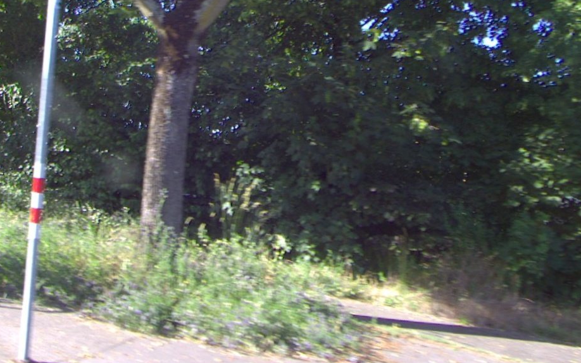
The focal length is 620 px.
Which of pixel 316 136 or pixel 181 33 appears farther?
pixel 316 136

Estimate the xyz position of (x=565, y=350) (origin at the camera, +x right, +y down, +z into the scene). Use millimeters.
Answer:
(2907, 1746, 7277)

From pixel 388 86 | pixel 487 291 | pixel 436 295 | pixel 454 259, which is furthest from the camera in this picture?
pixel 388 86

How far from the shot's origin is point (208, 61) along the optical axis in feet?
41.4

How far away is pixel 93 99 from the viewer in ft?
38.5

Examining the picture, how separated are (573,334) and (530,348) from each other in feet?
3.49

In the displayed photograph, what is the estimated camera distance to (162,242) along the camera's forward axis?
20.3ft

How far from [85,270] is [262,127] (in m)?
5.59

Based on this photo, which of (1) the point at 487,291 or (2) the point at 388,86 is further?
(2) the point at 388,86

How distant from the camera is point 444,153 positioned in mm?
11610

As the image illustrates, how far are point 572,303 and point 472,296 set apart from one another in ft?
4.48

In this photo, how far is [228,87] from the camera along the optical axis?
38.2 ft

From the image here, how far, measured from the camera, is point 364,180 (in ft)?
34.7

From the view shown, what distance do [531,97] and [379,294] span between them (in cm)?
522

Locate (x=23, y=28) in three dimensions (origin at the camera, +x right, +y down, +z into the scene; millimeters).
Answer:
(-6642, -3702, 14785)

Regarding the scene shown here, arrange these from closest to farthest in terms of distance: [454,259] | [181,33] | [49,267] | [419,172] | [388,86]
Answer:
[49,267] → [181,33] → [454,259] → [388,86] → [419,172]

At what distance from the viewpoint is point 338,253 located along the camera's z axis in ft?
32.2

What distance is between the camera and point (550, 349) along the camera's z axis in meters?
7.25

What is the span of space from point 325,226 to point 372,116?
1.86m

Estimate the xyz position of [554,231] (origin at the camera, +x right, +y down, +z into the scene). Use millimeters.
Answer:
(4009, 736, 10432)

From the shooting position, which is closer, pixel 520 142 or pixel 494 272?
pixel 494 272

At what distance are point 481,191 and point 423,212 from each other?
124cm

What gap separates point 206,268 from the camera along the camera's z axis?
6860 millimetres
